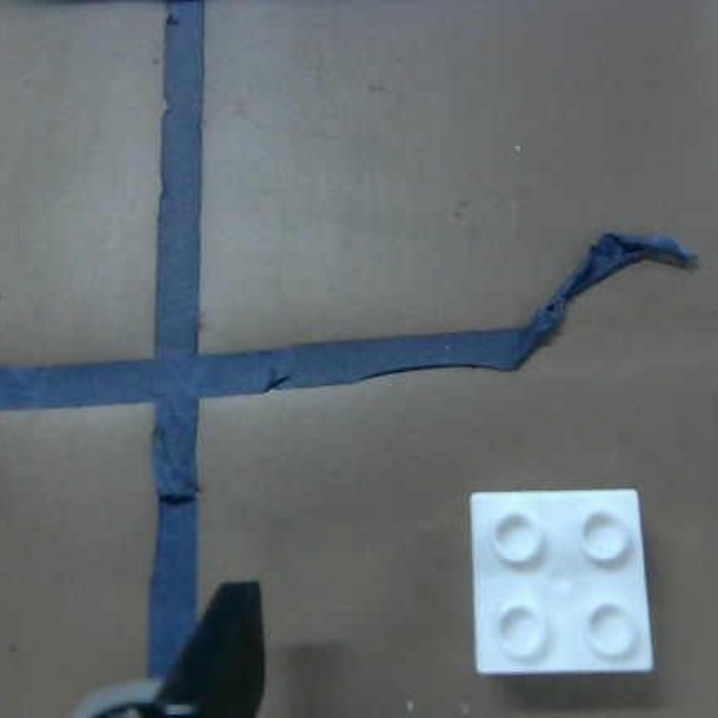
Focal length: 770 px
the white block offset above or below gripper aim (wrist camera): 1.3 centimetres up
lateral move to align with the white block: 1.1 centimetres to the right
